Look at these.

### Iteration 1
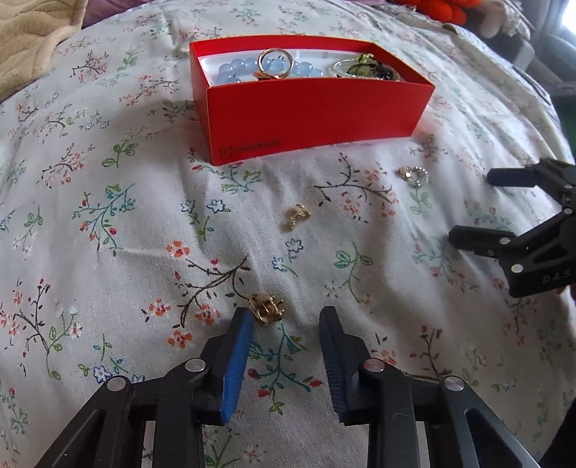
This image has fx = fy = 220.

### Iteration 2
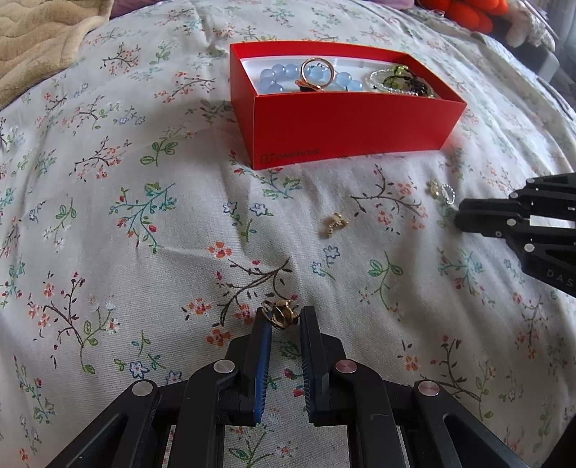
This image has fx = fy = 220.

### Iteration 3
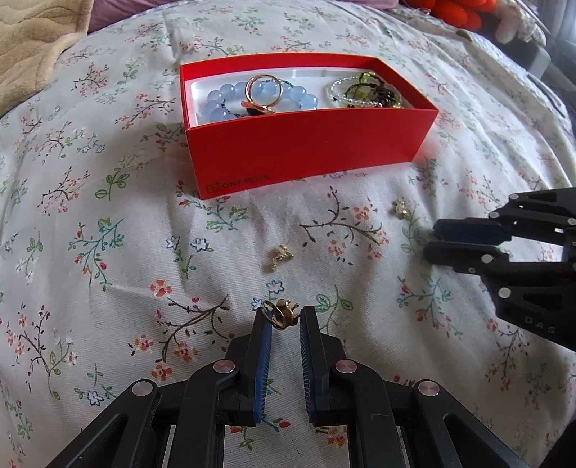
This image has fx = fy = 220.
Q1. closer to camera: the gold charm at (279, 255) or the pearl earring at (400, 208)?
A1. gold charm

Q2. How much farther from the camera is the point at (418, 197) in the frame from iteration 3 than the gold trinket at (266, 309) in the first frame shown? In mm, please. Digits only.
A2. 63

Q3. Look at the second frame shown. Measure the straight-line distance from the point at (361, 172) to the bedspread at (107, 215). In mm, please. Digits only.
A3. 171

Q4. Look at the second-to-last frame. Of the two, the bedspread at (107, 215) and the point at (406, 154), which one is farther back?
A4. point at (406, 154)

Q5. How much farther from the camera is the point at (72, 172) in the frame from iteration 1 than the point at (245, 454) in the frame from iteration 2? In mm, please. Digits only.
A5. 51

